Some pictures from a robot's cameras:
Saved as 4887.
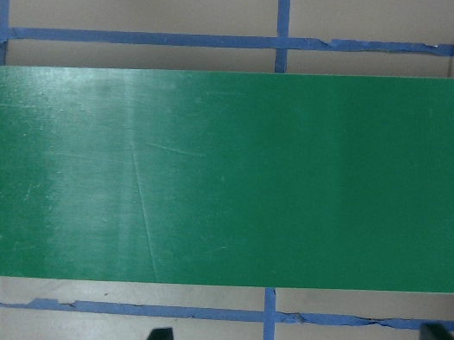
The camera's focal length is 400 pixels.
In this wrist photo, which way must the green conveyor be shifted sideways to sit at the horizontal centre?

right

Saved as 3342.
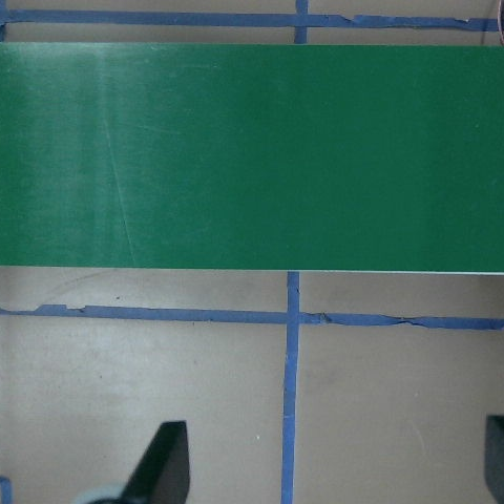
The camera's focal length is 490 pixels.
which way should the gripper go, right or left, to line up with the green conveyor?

right

